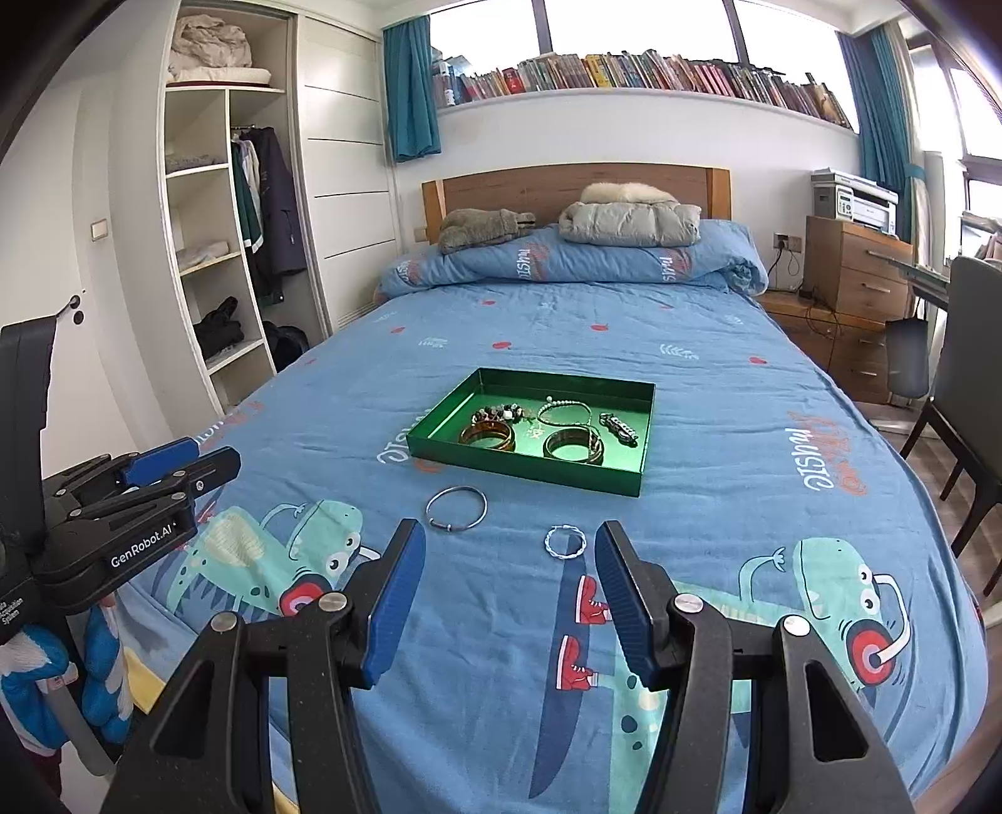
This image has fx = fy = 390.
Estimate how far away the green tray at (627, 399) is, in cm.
55.4
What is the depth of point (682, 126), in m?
1.30
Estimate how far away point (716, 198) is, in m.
1.40
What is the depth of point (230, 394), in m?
1.52
